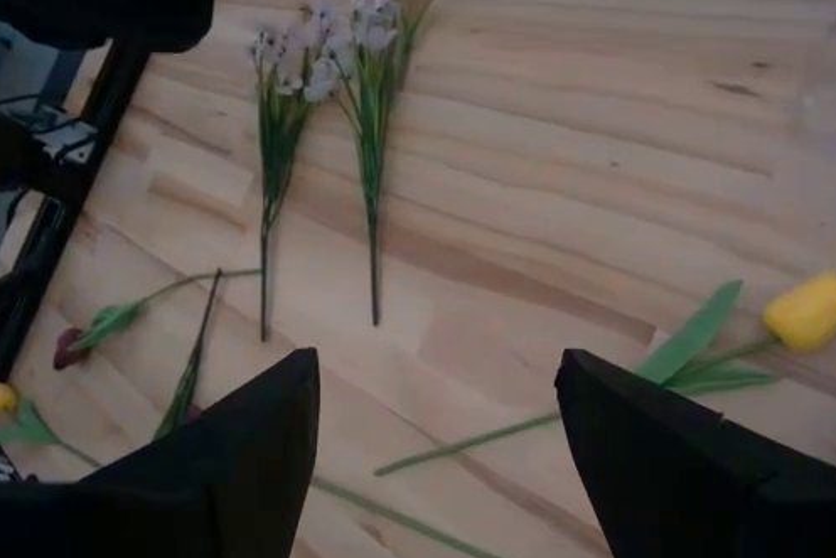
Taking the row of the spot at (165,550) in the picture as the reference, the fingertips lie above it.
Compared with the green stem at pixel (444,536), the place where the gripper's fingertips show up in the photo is higher.
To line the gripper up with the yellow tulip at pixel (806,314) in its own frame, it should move 20.9cm right and 6.4cm down.
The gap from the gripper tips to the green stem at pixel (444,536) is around 33.3cm.
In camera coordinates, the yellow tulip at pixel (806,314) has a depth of 28.9cm.
